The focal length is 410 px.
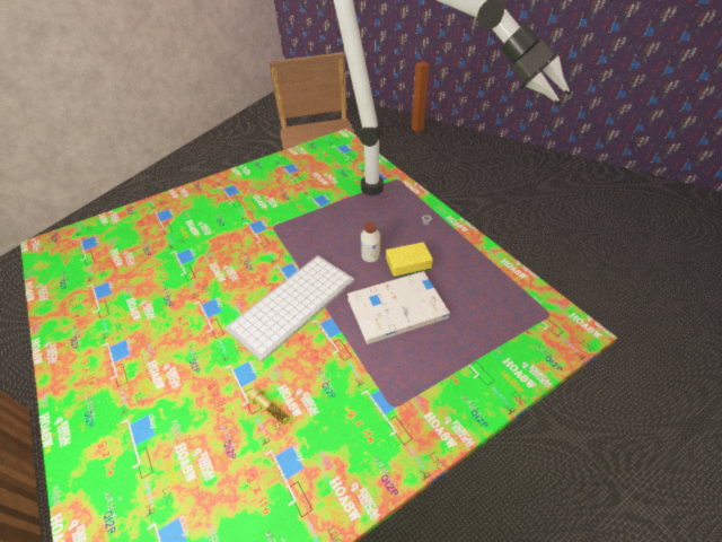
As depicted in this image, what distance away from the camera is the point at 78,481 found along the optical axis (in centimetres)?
73.2

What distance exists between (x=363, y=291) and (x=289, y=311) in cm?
18.2

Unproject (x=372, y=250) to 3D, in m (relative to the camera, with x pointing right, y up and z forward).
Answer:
(0.030, 0.053, 1.045)

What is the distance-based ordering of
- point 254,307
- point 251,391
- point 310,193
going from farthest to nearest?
point 310,193 → point 254,307 → point 251,391

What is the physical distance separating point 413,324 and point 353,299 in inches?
6.05

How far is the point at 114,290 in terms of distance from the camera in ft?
3.404

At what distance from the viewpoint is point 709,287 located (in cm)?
216.8

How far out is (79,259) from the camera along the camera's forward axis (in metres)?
1.119

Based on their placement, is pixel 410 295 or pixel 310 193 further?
pixel 310 193

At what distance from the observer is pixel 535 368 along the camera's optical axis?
85.5cm

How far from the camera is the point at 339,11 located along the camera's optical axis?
3.065 ft

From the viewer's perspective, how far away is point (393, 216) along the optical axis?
3.937ft

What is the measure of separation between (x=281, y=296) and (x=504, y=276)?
55.8 cm

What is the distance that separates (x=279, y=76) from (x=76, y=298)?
1747 mm

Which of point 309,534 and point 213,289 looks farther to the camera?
point 213,289

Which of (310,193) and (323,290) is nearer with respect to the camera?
(323,290)

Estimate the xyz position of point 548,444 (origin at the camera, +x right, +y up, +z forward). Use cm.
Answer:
(75.9, -70.0, 165.1)

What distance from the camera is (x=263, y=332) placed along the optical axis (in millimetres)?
916

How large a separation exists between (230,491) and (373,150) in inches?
35.38

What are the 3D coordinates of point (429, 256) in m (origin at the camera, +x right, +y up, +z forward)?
(0.172, 0.036, 1.029)

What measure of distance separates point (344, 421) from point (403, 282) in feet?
1.185

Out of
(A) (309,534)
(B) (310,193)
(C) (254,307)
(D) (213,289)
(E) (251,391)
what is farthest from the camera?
(B) (310,193)

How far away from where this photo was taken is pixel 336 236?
1.148 meters
